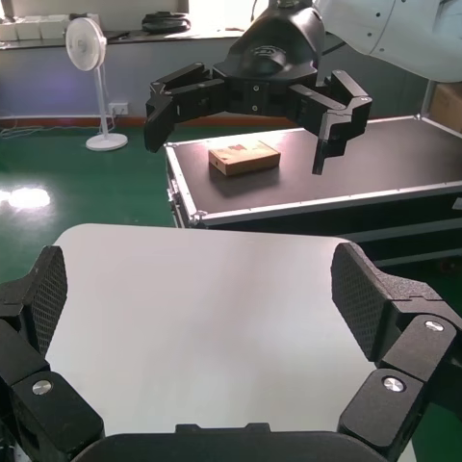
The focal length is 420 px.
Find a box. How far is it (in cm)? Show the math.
Location: (243, 158)
Opposite edges: (211, 164), (277, 151)
Span in the image = sqrt((277 - 211)^2 + (164 - 151)^2) = 67 px
Physical span: about 27.9 cm
Distance = focal length * physical span / span in the image = 420 * 27.9 / 67 = 174.9 cm
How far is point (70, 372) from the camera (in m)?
0.555
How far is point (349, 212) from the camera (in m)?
1.524
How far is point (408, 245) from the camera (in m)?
1.692
